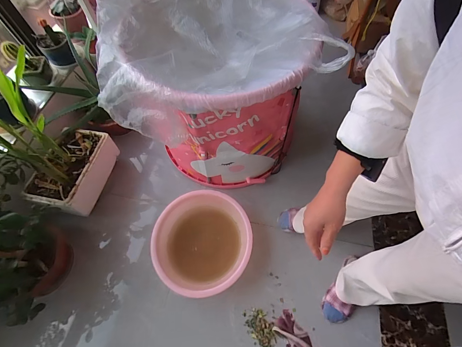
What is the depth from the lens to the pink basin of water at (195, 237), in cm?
103.8
